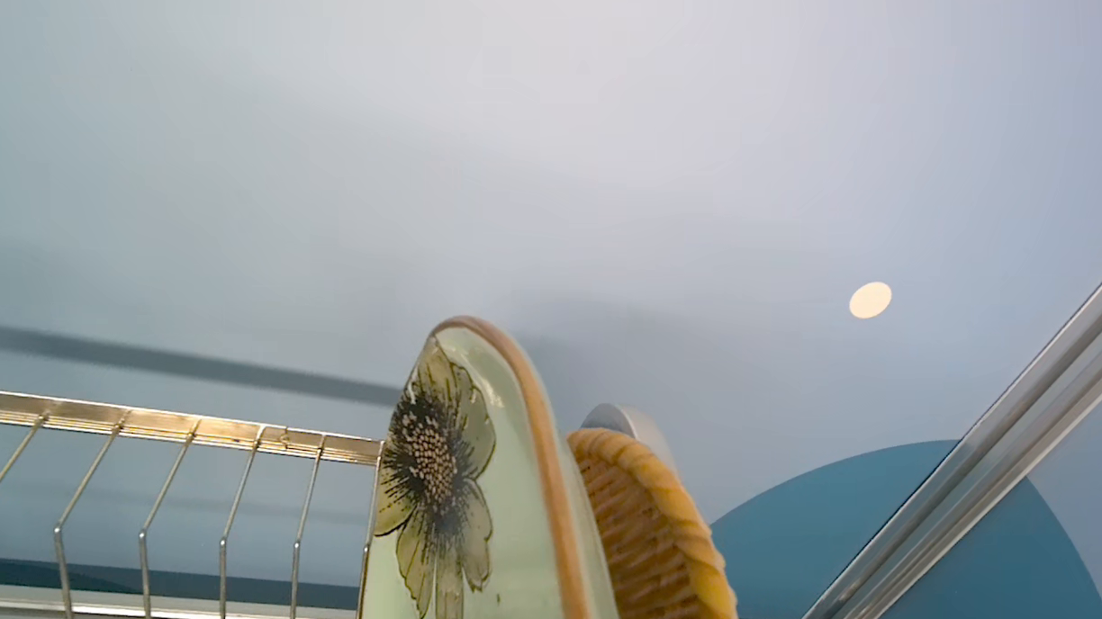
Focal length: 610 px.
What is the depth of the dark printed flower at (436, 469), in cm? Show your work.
Physical size: about 7.7 cm
Opposite edges: (429, 611), (442, 350)
Apparent size = sqrt((442 - 429)^2 + (611 - 350)^2) = 261 px
Distance from the camera = focal length * physical size / apparent size = 610 * 7.7 / 261 = 18.0 cm
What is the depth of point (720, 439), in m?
0.439
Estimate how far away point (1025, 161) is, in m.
0.334
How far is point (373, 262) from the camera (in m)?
0.318
